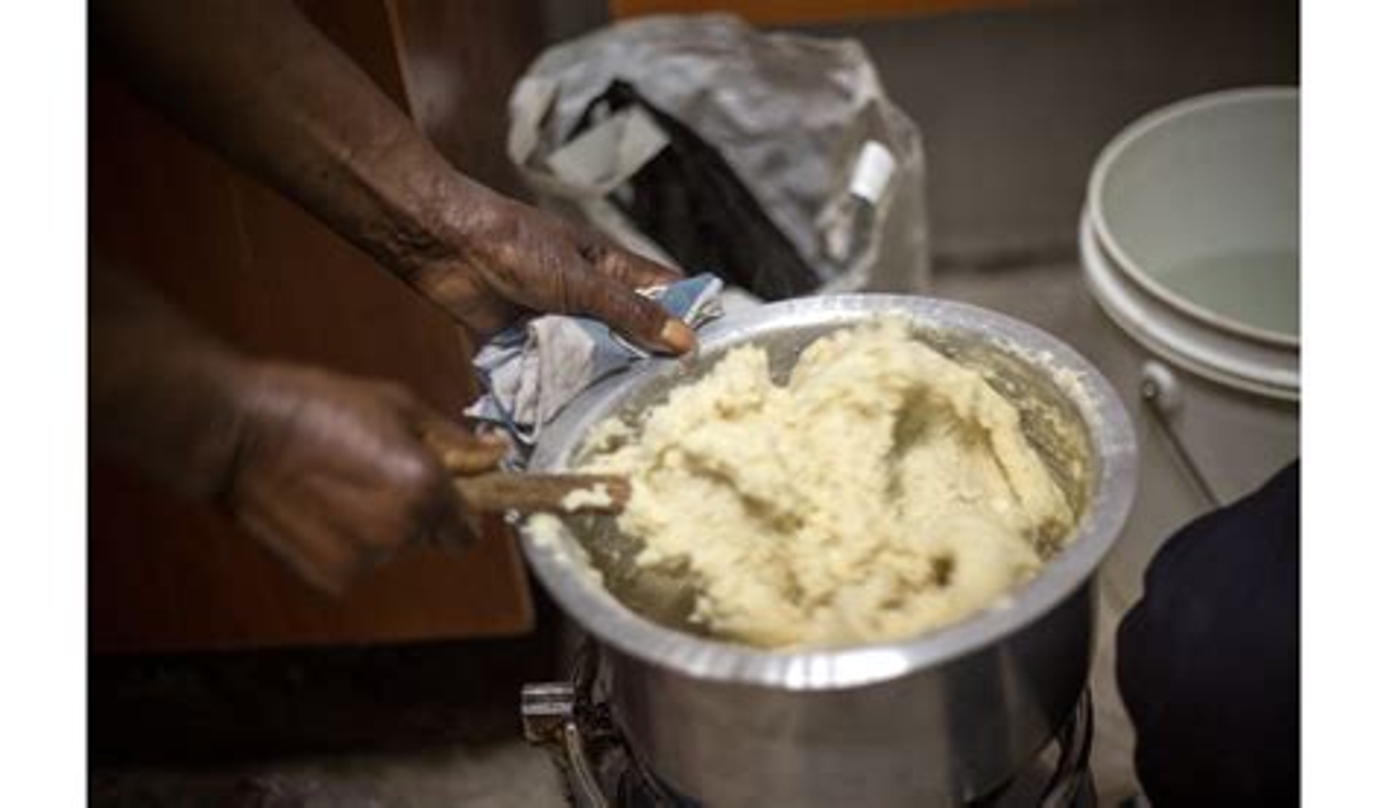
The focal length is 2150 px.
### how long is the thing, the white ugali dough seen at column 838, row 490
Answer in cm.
22.9 centimeters

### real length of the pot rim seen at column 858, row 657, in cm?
26.7 centimeters

